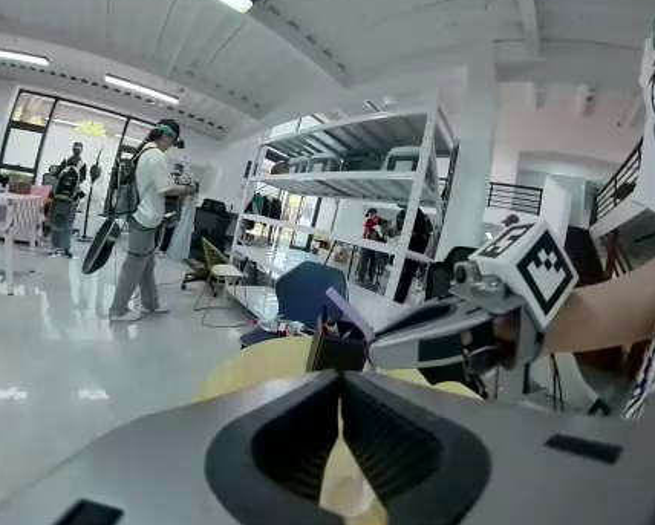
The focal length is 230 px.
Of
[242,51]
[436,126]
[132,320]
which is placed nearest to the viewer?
[436,126]

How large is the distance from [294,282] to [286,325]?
0.28 metres

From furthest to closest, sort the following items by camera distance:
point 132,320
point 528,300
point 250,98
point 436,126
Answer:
point 250,98 → point 132,320 → point 436,126 → point 528,300

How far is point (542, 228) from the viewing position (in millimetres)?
138

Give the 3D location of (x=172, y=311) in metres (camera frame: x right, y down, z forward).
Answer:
(-1.566, 0.496, 2.082)

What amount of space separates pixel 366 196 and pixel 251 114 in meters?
3.02

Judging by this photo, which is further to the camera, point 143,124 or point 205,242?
point 143,124

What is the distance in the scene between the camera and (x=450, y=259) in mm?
1327

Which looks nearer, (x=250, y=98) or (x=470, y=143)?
(x=470, y=143)

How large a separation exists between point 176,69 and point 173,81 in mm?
201

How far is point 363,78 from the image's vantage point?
7.136 ft

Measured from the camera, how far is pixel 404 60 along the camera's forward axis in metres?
1.83

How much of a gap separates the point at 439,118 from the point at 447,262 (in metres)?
0.93

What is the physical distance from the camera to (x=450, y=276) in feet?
4.49

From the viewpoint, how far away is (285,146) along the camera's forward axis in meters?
2.40

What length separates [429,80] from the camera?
177.0 centimetres

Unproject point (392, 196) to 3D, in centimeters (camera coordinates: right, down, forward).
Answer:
(54.8, -55.9, 186.6)

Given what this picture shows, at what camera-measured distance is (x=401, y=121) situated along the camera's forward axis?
138.0 cm

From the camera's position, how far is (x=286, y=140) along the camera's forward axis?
7.286ft

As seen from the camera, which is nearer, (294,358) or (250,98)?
(294,358)

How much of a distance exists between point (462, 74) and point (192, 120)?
5.29 m

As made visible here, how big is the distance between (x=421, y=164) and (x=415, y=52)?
1625 mm

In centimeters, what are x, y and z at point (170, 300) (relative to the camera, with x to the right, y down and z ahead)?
(-173.5, 42.6, 229.0)
